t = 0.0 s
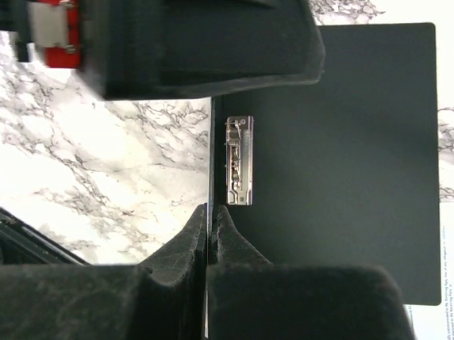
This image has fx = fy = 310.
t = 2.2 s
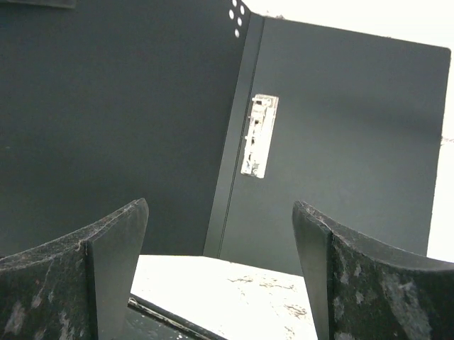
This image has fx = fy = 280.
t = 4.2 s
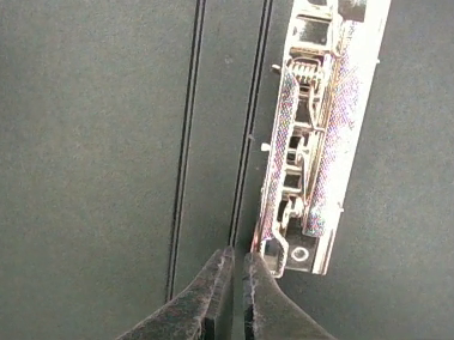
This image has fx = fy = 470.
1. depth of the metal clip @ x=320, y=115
14.7 cm
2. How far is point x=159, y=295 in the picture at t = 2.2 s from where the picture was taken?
32.5 cm
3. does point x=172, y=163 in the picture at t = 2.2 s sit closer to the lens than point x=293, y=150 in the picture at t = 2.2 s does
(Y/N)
Y
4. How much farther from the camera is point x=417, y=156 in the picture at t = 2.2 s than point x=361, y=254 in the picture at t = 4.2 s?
16.7 cm
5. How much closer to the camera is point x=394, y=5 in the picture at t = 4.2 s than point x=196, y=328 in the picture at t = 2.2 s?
17.8 cm
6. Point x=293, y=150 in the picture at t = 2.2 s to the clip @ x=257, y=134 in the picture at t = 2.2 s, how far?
4.6 cm
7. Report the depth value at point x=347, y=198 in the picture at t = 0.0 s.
33.7 cm
